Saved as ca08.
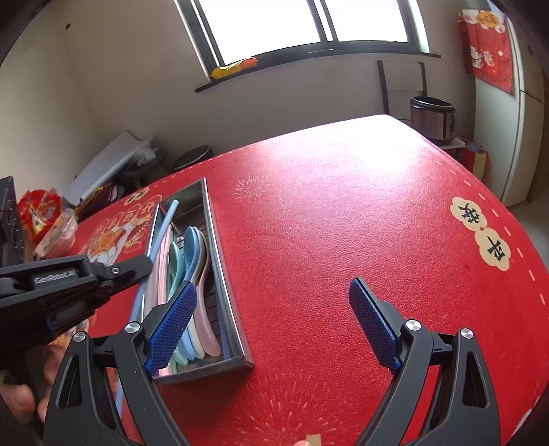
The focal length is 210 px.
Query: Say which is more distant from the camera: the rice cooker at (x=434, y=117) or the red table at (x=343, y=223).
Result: rice cooker
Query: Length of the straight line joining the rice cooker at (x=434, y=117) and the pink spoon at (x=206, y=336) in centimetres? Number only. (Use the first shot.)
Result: 116
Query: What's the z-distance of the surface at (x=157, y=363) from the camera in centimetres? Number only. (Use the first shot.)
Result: 6
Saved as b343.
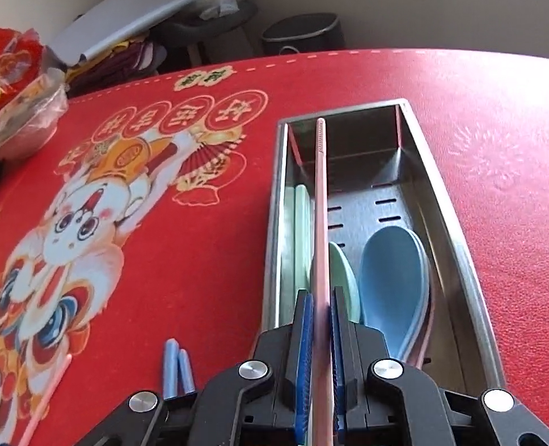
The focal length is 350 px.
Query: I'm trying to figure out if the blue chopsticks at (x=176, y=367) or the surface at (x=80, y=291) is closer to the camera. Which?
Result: blue chopsticks at (x=176, y=367)
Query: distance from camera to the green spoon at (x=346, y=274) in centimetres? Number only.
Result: 16
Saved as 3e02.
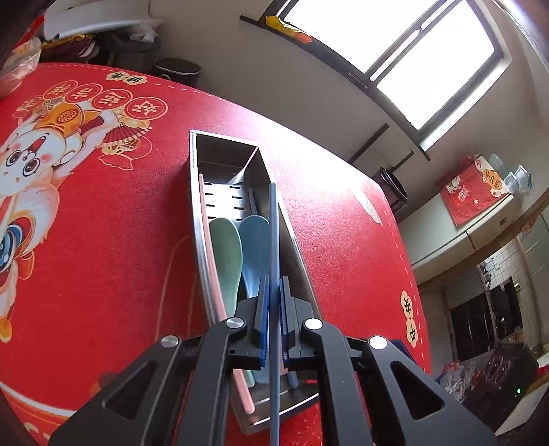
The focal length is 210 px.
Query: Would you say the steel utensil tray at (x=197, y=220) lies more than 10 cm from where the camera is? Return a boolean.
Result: true
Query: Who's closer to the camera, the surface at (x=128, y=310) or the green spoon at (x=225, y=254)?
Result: surface at (x=128, y=310)
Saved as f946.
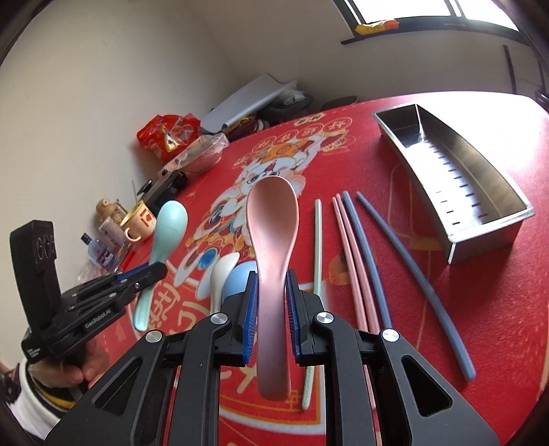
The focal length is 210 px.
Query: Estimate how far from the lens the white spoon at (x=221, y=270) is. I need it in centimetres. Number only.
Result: 24
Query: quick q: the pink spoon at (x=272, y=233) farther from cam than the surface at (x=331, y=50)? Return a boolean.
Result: false
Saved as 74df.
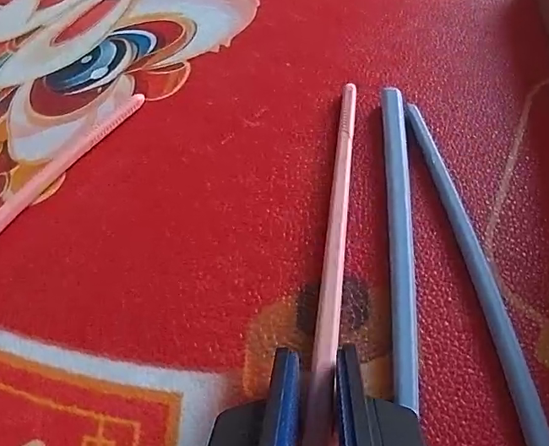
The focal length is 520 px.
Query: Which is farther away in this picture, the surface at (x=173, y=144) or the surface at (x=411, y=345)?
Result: surface at (x=173, y=144)
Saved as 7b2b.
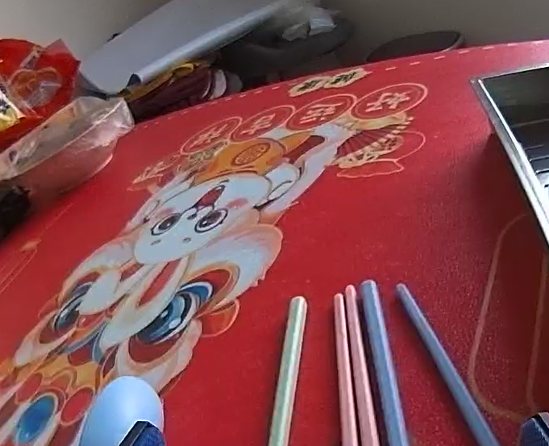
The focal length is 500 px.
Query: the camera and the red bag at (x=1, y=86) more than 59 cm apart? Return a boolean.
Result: true
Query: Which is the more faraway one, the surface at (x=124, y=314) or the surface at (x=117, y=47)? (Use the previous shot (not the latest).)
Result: surface at (x=117, y=47)
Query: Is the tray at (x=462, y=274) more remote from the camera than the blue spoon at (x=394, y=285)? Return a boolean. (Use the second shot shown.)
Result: false
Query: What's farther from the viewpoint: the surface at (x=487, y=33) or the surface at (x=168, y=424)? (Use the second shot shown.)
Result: surface at (x=487, y=33)
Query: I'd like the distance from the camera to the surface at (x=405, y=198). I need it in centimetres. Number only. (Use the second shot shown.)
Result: 22
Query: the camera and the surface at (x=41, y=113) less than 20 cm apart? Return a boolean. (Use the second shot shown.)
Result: false
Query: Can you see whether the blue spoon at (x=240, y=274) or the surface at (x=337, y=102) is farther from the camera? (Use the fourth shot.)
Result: surface at (x=337, y=102)
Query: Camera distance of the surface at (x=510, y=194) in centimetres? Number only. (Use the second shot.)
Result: 20
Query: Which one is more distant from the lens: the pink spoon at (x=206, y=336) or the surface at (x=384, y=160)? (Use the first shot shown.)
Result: surface at (x=384, y=160)
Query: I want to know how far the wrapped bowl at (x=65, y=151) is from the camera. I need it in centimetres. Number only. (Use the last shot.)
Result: 60
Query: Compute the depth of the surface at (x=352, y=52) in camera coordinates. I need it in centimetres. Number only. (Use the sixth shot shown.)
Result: 131
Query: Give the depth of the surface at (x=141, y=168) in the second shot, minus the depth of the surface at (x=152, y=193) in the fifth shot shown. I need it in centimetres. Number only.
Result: 18
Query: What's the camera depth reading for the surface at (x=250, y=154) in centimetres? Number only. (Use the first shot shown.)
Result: 44
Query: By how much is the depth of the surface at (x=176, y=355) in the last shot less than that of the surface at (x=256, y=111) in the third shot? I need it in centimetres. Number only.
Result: 79
